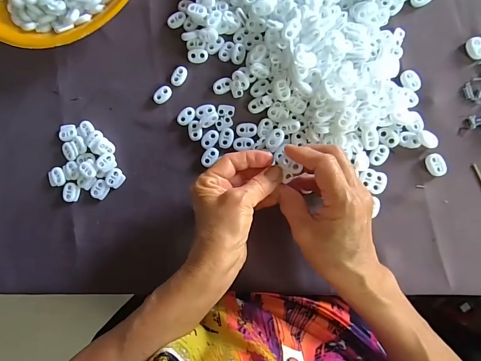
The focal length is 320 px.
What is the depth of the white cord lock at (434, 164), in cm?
31.4
